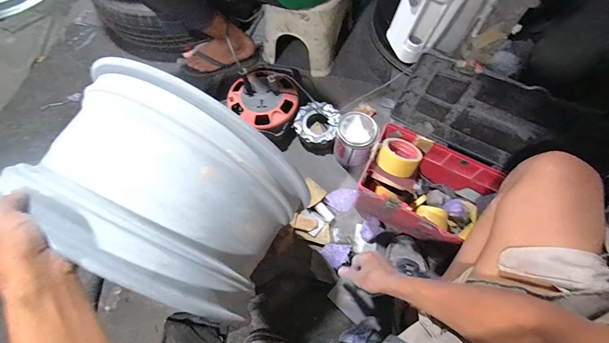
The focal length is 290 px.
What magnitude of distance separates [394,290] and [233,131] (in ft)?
1.257

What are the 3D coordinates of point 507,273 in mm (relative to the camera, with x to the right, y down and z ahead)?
(289, 146, 408)

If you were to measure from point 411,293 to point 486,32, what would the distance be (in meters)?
0.459

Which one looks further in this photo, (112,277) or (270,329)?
(270,329)

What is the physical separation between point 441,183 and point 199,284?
646 millimetres

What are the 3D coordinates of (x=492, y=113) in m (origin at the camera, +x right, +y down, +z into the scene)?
(0.377, -0.116, 0.574)

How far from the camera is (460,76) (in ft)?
1.766

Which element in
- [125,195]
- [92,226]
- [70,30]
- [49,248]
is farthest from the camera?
[70,30]

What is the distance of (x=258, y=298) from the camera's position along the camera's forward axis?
65.8cm

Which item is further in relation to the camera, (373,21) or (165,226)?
(373,21)

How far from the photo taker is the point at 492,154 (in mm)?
652

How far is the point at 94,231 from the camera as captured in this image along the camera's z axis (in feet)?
1.012

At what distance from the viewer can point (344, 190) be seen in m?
0.784

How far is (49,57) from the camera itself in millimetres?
940

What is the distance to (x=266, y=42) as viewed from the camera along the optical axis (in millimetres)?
898

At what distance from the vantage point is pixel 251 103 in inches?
31.15

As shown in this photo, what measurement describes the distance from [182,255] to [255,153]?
163mm

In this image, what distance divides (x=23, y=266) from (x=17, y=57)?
1135 millimetres

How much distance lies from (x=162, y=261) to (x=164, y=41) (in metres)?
0.779

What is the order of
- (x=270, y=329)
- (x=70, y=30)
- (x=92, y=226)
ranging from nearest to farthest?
(x=92, y=226), (x=270, y=329), (x=70, y=30)

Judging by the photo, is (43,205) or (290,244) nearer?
(43,205)

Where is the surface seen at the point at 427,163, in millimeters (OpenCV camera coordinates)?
(312, -20, 726)

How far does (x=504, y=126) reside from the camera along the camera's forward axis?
0.585m
